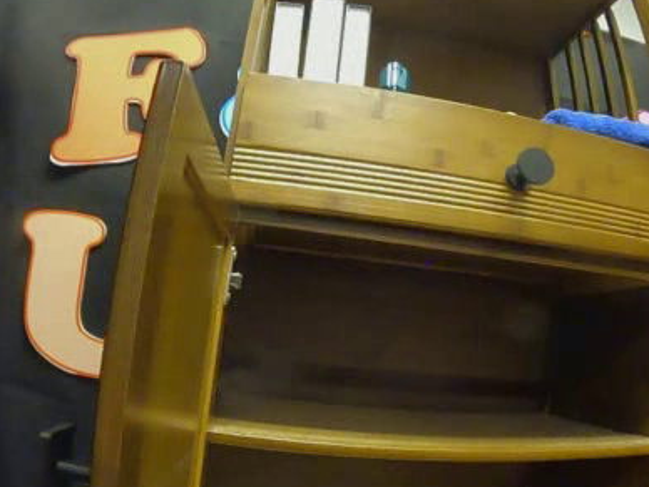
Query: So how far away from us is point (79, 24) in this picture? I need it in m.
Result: 0.931 metres.
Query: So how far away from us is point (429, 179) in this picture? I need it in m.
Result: 0.501 metres.
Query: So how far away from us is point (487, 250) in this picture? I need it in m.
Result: 0.505 metres.
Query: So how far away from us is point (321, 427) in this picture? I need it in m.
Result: 0.517 metres.
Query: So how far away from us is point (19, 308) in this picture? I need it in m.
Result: 0.833 metres.
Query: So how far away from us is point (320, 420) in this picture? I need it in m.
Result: 0.564 metres.
